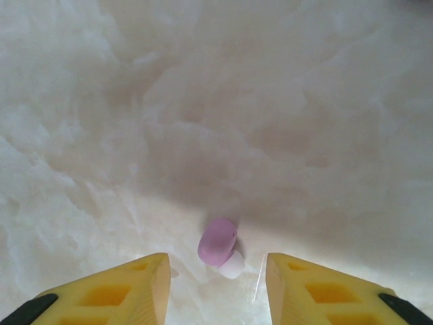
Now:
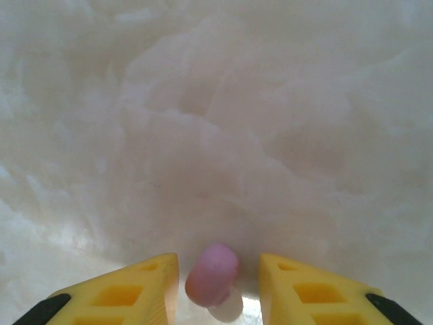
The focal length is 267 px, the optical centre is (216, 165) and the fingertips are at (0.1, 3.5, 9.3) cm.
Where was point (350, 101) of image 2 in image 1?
[305, 96]
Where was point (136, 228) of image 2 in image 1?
[161, 212]
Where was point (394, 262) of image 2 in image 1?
[361, 221]
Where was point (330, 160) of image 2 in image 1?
[297, 144]
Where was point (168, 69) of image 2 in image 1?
[172, 92]
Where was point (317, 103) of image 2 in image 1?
[281, 100]
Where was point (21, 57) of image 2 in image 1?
[76, 100]
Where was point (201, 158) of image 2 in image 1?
[202, 154]
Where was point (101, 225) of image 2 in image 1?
[139, 213]
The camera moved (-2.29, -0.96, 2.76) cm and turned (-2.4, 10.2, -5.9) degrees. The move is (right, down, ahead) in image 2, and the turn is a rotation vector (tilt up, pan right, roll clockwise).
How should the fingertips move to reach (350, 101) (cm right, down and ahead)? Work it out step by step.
Match in image 1: (305, 96)
Lens distortion: small
With the camera's turn undone = (305, 96) rotated by (2.4, -10.2, 5.9) degrees = (262, 94)
Parallax in x = 262 - 350 = -88 px
Pixels from centre = 262 - 216 = 46 px
Depth = (focal length * move right - pixels from centre * move ahead) / parallax = (267 * (-2.29) - 46 * 2.76) / (-88) = (-611.43 - 126.96) / (-88) = -738.39 / (-88) = 8.4 cm
Right of the camera = (x - centre x) * depth / focal length = (350 - 216) * 8.4 / 267 = 4.2 cm
Down from the camera = (y - centre y) * depth / focal length = (101 - 165) * 8.4 / 267 = -2.0 cm
From the fingertips = (right, down, depth) - fingertips = (4.2, -2.0, 8.4) - (0.1, 3.5, 9.3) = (4.1, -5.5, -0.9) cm
Between the fingers? no
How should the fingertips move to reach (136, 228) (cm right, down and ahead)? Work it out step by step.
Match in image 1: (161, 212)
Lens distortion: small
With the camera's turn undone = (161, 212) rotated by (2.4, -10.2, 5.9) degrees = (105, 194)
Parallax in y = 194 - 228 = -34 px
Pixels from centre = 194 - 165 = 29 px
Depth = (focal length * move down - pixels from centre * move ahead) / parallax = (267 * (-0.96) - 29 * 2.76) / (-34) = (-256.32 - 80.04) / (-34) = -336.36 / (-34) = 9.9 cm
Right of the camera = (x - centre x) * depth / focal length = (136 - 216) * 9.9 / 267 = -3.0 cm
Down from the camera = (y - centre y) * depth / focal length = (228 - 165) * 9.9 / 267 = 2.3 cm
From the fingertips = (right, down, depth) - fingertips = (-3.0, 2.3, 9.9) - (0.1, 3.5, 9.3) = (-3.1, -1.2, 0.6) cm
Between the fingers? maybe
